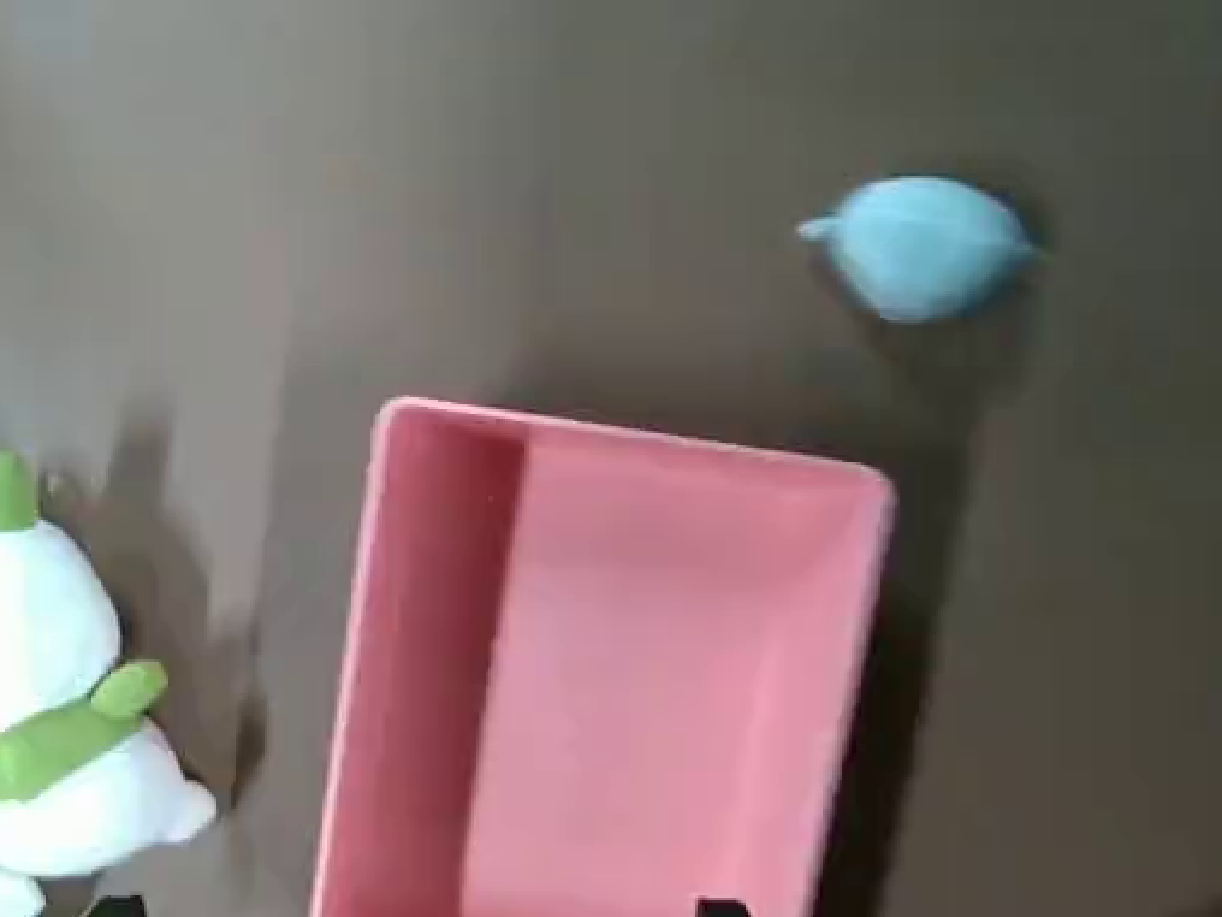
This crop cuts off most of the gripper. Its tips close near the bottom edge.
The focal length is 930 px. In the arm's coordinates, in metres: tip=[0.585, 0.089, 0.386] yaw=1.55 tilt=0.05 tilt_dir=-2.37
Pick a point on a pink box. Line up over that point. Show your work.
Pink box: pixel (607, 626)
Going straight down, the gripper lands at: (490, 622)
Offset right in the picture ≈ 0.067 m
Offset up in the picture ≈ -0.004 m
Picture right, in the arm's axes = (cos(yaw), sin(yaw)) = (cos(1.55), sin(1.55)) = (0.021, 1.000)
Picture up, in the arm's axes = (-sin(yaw), cos(yaw)) = (-1.000, 0.021)
Move = offset right × picture right + offset up × picture up = 0.067 × (0.021, 1.000) + (-0.004) × (-1.000, 0.021) = (0.005, 0.067) m
Goal = tip + move = (0.585, 0.089) + (0.005, 0.067) = (0.590, 0.156) m
Length of the move = √(0.005² + 0.067²) = 0.067 m
Already lined up (within 0.02 m)? 0.067 ≥ 0.02, so no
